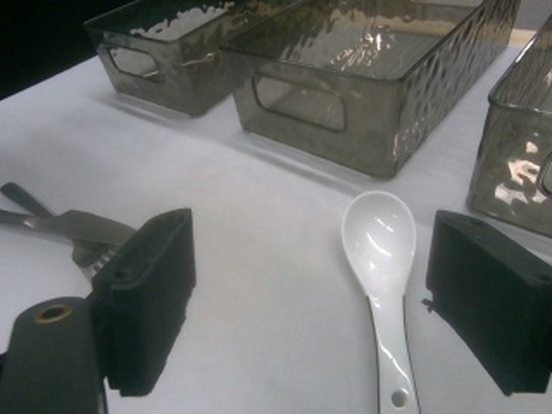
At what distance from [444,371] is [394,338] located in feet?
0.09

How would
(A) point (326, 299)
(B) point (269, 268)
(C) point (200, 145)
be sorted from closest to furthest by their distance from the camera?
(A) point (326, 299), (B) point (269, 268), (C) point (200, 145)

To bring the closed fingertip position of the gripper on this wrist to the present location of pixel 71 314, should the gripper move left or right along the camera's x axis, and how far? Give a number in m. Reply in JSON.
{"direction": "left", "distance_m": 0.044}

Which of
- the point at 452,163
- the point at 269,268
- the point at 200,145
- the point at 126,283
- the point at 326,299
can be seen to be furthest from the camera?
the point at 200,145

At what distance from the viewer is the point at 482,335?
8.0cm

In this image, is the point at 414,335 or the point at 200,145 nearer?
the point at 414,335

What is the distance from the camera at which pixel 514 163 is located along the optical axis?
0.20m

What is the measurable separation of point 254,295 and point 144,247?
0.478 ft

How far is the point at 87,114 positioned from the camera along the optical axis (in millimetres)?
412

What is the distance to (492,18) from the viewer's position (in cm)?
30.5

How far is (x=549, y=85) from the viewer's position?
0.32 metres

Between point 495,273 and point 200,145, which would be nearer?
point 495,273

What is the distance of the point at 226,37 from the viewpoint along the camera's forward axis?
0.36 meters

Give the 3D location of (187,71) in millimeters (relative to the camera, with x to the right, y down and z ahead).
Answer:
(-81, -123, 340)

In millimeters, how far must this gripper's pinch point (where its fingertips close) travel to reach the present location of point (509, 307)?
56

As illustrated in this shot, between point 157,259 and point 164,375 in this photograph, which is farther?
point 164,375

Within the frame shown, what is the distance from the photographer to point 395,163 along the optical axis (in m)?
0.26

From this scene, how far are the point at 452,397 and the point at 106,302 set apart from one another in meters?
0.16

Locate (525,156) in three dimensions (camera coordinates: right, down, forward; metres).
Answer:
(0.127, -0.026, 0.190)

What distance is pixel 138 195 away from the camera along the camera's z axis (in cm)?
29.8

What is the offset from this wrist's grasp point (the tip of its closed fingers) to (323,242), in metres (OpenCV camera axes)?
(0.021, 0.016, 0.125)

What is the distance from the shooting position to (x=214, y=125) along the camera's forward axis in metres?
0.36

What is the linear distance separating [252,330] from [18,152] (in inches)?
12.78

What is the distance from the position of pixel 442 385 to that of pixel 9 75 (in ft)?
2.41

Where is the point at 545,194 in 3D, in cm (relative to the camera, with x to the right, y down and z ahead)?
(14.2, -0.7, 19.5)

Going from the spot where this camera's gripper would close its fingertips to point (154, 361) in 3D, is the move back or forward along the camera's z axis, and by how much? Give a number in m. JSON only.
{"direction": "back", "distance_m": 0.040}

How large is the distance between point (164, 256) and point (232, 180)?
22.1 cm
